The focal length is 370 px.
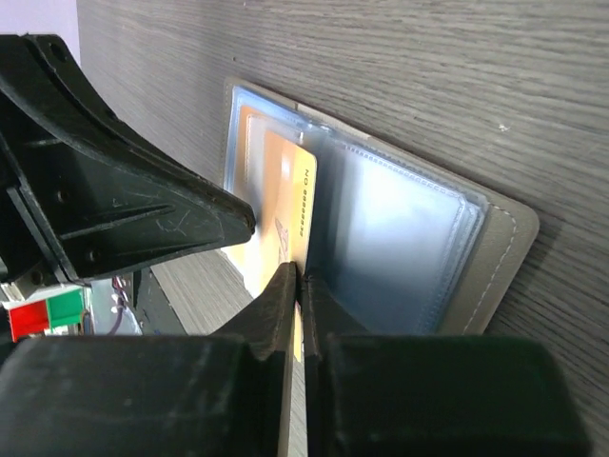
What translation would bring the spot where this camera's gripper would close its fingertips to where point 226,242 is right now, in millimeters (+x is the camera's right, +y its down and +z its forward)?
(-34, -11, 26)

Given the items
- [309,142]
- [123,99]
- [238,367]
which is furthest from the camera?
[123,99]

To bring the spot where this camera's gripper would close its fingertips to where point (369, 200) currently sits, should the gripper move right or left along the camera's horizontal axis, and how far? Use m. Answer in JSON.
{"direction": "right", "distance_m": 0.024}

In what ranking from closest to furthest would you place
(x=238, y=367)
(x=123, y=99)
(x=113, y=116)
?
(x=238, y=367) → (x=113, y=116) → (x=123, y=99)

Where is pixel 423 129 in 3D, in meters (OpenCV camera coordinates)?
(0.035, -0.030, 0.112)

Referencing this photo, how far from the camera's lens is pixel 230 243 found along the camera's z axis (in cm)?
17.6

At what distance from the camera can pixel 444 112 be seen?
0.106 m

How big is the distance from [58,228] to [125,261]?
0.100ft

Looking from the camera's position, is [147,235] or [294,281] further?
[147,235]

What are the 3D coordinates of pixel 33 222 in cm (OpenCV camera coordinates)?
(-10.9, -0.2, 14.8)

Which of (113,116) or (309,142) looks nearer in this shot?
(309,142)

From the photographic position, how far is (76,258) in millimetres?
161

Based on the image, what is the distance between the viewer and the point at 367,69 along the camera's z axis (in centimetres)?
12.6

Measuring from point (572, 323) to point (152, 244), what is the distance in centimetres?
16.0

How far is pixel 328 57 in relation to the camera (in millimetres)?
140

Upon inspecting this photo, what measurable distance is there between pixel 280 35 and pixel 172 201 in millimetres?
86

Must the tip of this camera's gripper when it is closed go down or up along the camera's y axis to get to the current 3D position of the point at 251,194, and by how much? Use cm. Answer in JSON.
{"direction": "up", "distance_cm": 3.4}

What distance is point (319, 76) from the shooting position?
146mm

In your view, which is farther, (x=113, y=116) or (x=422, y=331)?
(x=113, y=116)

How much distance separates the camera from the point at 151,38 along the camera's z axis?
296mm

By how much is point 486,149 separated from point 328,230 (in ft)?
0.209

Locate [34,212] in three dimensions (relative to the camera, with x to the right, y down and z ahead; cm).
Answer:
(-10.8, -0.6, 14.7)

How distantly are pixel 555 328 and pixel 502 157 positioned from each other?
0.044 meters

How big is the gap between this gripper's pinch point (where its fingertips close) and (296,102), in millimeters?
72

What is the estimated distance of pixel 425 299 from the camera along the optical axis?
0.368ft

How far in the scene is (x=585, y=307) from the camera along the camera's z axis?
8.4cm

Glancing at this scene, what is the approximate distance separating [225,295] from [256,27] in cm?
15.9
